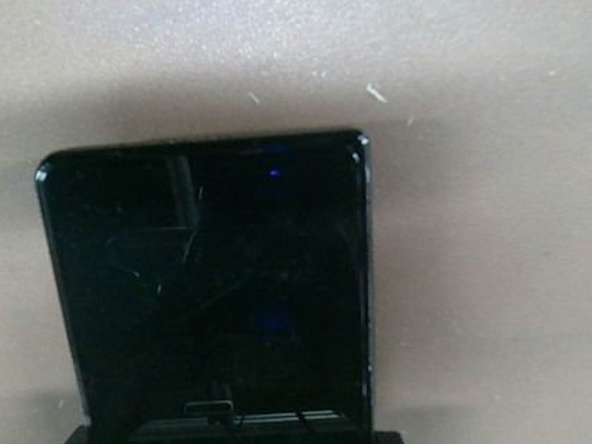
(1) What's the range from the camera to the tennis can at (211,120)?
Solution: This photo doesn't show any tennis can.
(2) Give the depth of the spot at pixel (116,110) relative to the camera.
Solution: Looking through the camera, the spot at pixel (116,110) is about 13.1 cm away.
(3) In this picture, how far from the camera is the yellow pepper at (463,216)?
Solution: I can't see the yellow pepper here.
(4) So how far away from us is the black phone at (205,279) in this picture?
Solution: In camera coordinates, the black phone at (205,279) has a depth of 11.5 cm.
